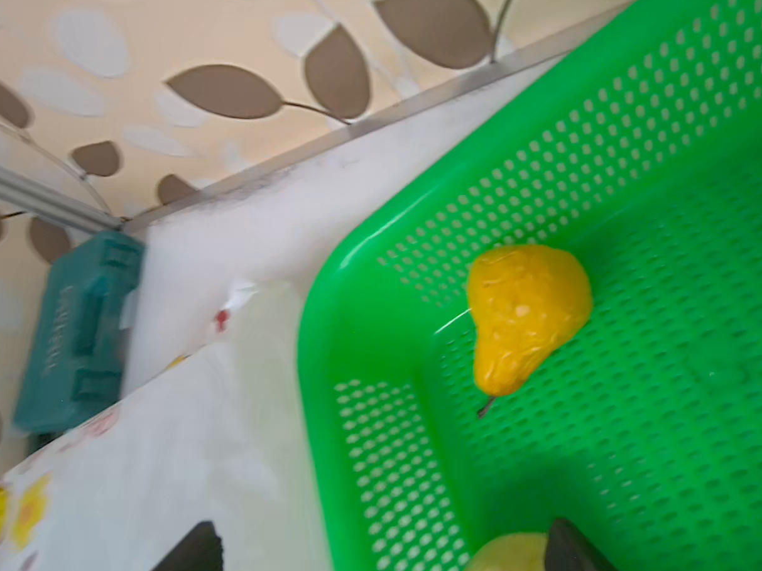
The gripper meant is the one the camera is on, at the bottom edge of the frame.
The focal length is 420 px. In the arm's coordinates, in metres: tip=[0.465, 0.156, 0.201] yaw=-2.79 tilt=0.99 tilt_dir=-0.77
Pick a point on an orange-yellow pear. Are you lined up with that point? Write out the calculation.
Orange-yellow pear: at (530, 286)
Going straight down, the gripper lands at: (558, 515)
Error right in the image ~ 0.014 m (measured parallel to the ground, though from here the point appears left of the landing spot)
Error up in the image ~ 0.105 m
Image right, in the arm's axes = (cos(yaw), sin(yaw)) = (cos(-2.79), sin(-2.79)) = (-0.939, -0.344)
Image up, in the arm's axes = (-sin(yaw), cos(yaw)) = (0.344, -0.939)
Move = error right * image right + error up * image up = 0.014 * (-0.939, -0.344) + 0.105 * (0.344, -0.939) = (0.023, -0.103) m
Goal = tip + move = (0.465, 0.156) + (0.023, -0.103) = (0.488, 0.053) m
Length of the move = sqrt(0.023**2 + (-0.103)**2) = 0.106 m
Lined up (within 0.02 m)? 0.106 >= 0.02, so no
